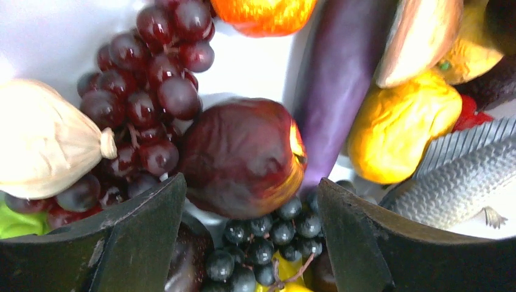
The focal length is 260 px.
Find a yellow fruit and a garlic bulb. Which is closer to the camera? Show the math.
Yellow fruit: pixel (409, 112), depth ≈ 17.2 cm
Garlic bulb: pixel (56, 145), depth ≈ 11.0 cm
Depths: 11.0 < 17.2
Closer to the camera: garlic bulb
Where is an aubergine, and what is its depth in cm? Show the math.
Location: (348, 36)
Endpoints: (298, 78), (361, 103)
Apparent size = √((361 - 298)² + (103 - 78)²) = 68 px
True size ≈ 4.5 cm
Distance = focal length × true size / apparent size = 260 × 4.5 / 68 = 17.2 cm
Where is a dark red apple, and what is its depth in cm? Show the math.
Location: (242, 165)
Endpoints: (220, 103), (262, 215)
Apparent size = √((262 - 220)² + (215 - 103)²) = 120 px
True size ≈ 7.0 cm
Distance = focal length × true size / apparent size = 260 × 7.0 / 120 = 15.2 cm
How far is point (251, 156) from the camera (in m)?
0.14
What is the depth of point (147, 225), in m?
0.10
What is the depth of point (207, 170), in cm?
14.5
